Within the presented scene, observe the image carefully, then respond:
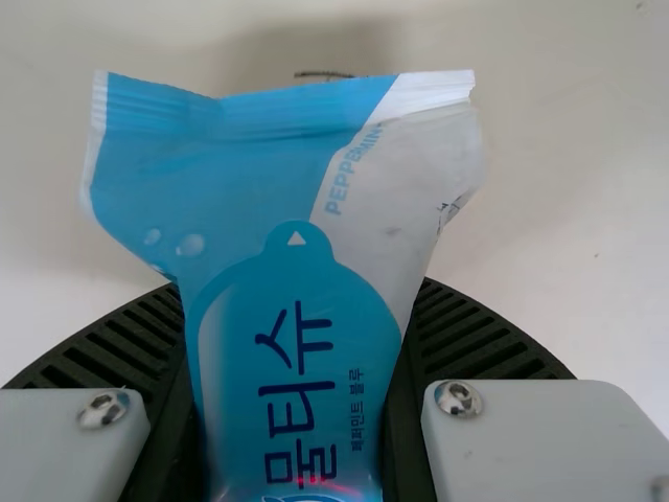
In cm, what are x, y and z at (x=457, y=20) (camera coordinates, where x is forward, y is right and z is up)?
(11.7, 3.6, 6.5)

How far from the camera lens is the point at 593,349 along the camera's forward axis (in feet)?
0.48

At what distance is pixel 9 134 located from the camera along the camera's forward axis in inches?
4.71

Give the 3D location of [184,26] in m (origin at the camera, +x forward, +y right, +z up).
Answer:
(0.115, -0.043, 0.062)

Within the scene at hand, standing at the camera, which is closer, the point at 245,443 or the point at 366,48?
the point at 245,443

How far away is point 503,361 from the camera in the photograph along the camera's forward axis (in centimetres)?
8.2

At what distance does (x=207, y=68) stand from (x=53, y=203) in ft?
0.21

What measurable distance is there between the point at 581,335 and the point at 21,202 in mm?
191

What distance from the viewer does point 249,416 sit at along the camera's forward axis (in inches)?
2.99

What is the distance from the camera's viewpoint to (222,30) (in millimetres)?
115

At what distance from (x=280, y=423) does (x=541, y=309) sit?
10.5 cm

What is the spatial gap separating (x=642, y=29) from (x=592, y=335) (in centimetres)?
9.9

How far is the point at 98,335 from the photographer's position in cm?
8.8

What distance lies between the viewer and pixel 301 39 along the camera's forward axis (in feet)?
0.38

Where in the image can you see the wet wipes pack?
(251,157)

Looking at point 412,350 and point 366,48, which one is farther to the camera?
point 366,48

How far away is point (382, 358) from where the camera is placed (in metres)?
0.08
